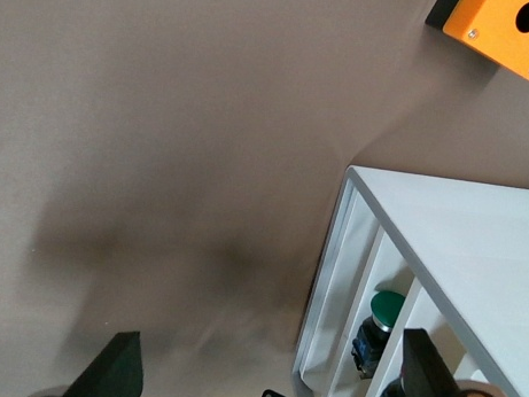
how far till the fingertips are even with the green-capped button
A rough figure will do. Roughly 8 inches ahead of the tips.
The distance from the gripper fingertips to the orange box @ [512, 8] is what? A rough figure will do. The gap is 11 inches.
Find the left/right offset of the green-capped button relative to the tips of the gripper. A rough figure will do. Close to 3 inches to the right.
